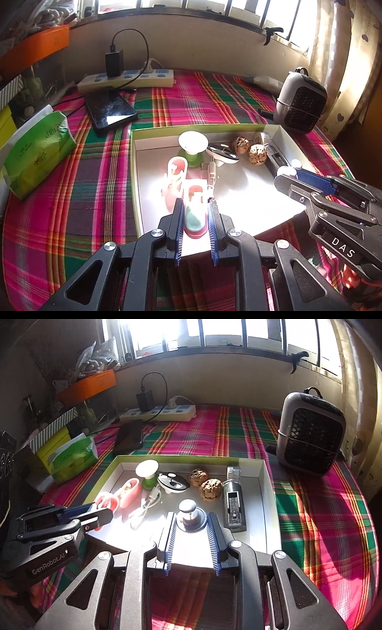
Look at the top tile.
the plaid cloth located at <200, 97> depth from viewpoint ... 33.9 cm
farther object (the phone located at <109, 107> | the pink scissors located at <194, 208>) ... The phone
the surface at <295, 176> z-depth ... 13.3 cm
